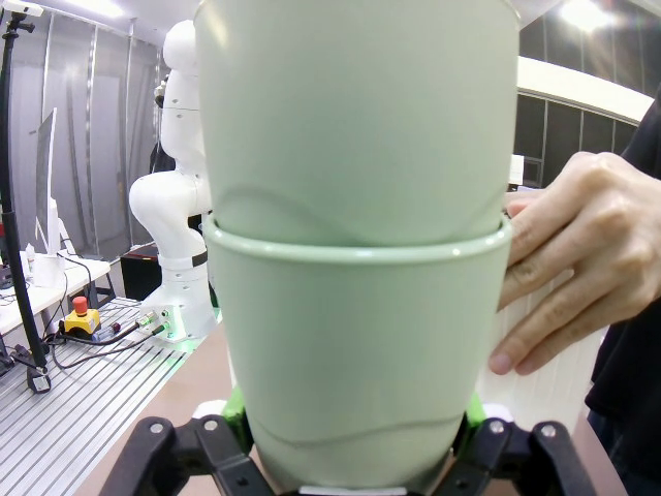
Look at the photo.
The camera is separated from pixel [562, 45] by four hundred forty-six centimetres.
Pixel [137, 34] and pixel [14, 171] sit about two hundred seventeen centimetres from each other.
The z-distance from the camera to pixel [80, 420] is fifty-three centimetres.
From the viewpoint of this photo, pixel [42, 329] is seventy-nine centimetres away.
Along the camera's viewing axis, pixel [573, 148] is five hundred seven centimetres out.
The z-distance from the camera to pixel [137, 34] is three hundred twenty-six centimetres.
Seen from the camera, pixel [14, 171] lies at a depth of two hundred seventeen centimetres.
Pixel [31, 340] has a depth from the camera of forty-eight centimetres.
